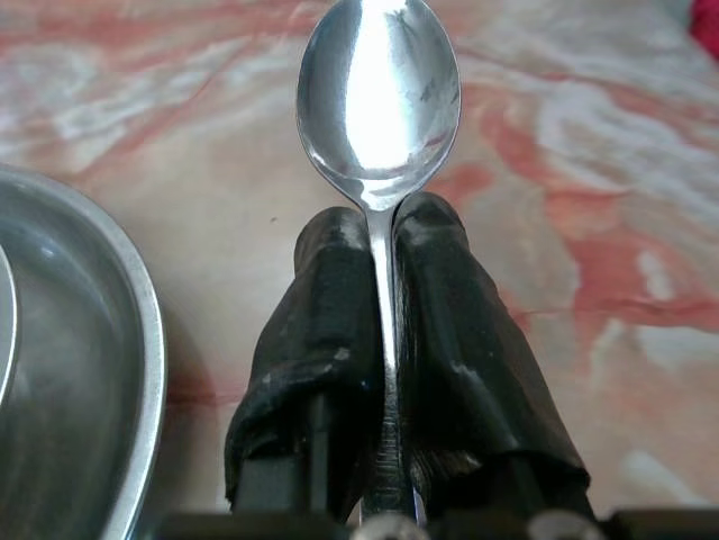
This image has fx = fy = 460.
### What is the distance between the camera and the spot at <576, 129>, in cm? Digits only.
24.2

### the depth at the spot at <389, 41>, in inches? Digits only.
4.3

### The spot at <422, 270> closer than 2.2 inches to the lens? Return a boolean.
False

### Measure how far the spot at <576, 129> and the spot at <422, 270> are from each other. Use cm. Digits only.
21.3

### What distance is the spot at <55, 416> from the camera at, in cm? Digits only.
13.8

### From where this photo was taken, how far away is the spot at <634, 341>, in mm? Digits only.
166

